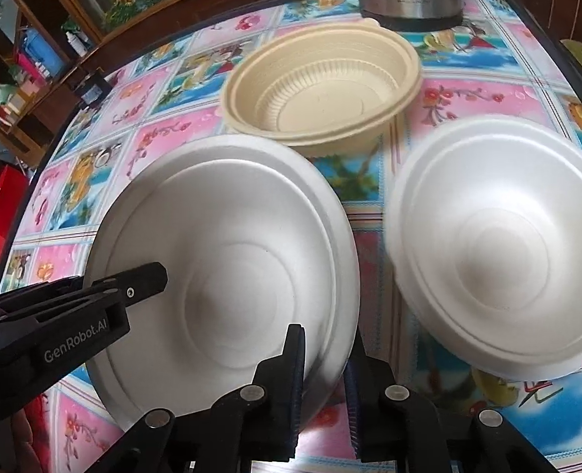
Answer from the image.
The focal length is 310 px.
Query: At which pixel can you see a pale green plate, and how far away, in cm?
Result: I can't find the pale green plate in this picture.
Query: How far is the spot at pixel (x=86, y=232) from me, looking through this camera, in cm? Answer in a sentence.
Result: The spot at pixel (x=86, y=232) sits about 27.8 cm away.
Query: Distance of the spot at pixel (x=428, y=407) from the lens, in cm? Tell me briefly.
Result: 6.4 cm or so.
